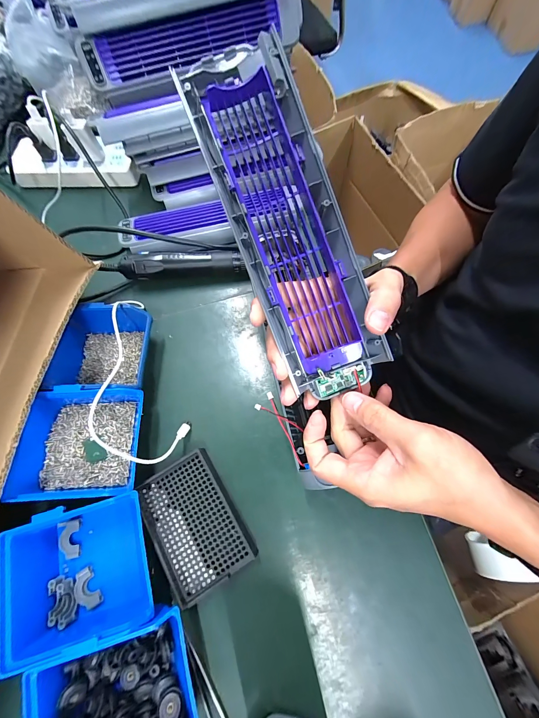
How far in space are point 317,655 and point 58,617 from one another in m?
0.27

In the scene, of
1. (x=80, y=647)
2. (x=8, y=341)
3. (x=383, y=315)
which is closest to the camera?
(x=383, y=315)

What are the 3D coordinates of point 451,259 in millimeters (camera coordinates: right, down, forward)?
(231, -127, 350)

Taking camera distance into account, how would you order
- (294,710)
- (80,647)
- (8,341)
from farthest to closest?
(8,341)
(294,710)
(80,647)

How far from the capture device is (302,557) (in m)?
0.31

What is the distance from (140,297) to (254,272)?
0.28 meters

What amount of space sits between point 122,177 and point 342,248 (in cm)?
49.1

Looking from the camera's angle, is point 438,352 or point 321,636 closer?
point 321,636

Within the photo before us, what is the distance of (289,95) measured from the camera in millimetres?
219

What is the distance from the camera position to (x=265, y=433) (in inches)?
14.33

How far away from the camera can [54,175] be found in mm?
505

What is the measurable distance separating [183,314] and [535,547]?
0.43 m

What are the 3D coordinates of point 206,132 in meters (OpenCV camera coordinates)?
(-0.051, -0.182, 0.226)

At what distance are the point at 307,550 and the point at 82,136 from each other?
703mm

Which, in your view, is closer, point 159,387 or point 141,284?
point 159,387

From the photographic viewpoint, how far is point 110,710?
0.26 meters

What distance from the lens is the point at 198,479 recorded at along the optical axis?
326 millimetres

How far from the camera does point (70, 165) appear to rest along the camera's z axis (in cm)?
51.3

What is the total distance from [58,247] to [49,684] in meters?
0.45

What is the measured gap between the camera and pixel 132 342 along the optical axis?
1.296 feet

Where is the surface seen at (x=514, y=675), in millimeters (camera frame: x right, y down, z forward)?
(675, 874, 731)

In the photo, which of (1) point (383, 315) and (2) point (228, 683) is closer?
(1) point (383, 315)

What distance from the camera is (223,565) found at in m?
0.29
